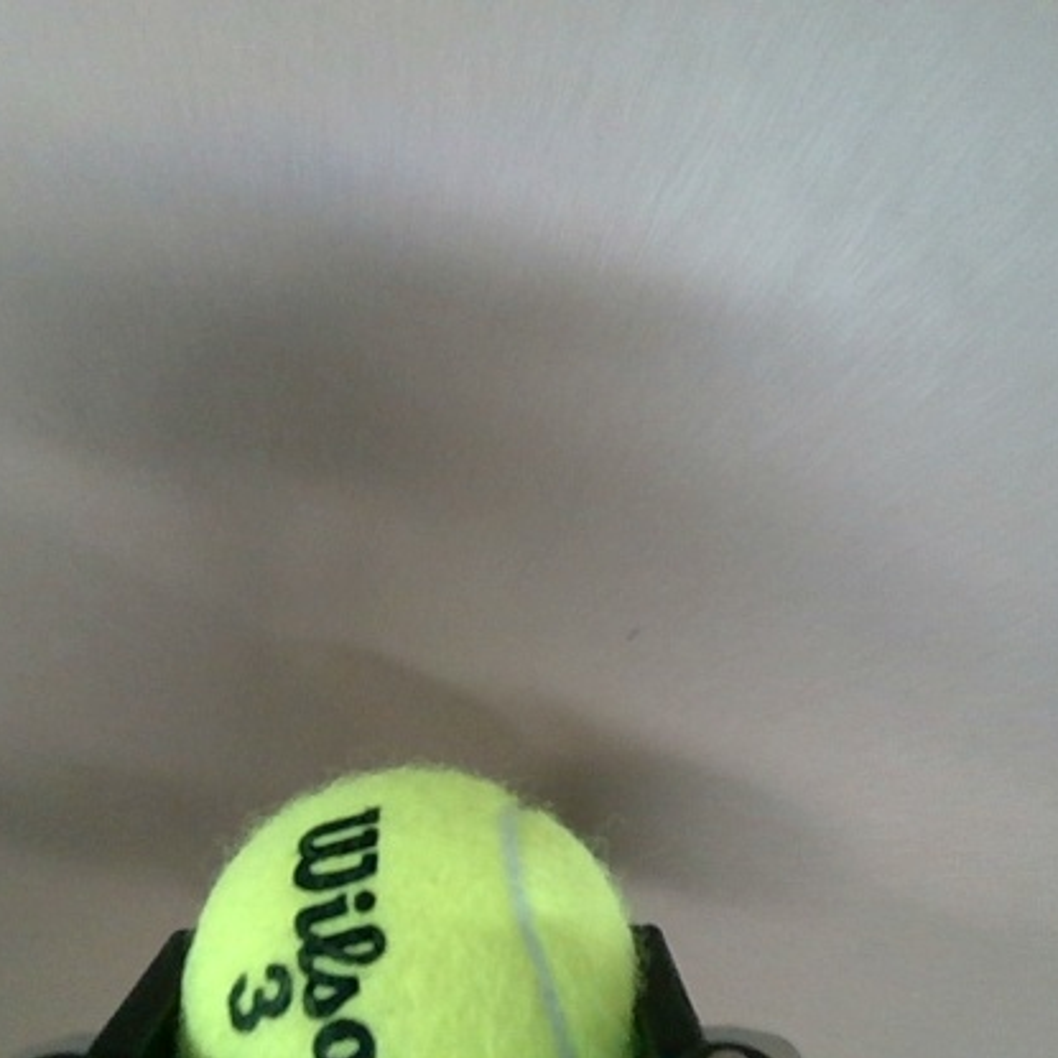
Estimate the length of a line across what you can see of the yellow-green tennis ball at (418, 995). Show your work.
Real size ≈ 5.6 cm
Endpoints: (182, 995), (633, 995)
Size in the image = 633 - 182 = 451 px
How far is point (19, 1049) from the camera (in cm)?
22.0
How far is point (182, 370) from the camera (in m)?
0.167
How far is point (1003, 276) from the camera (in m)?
0.149
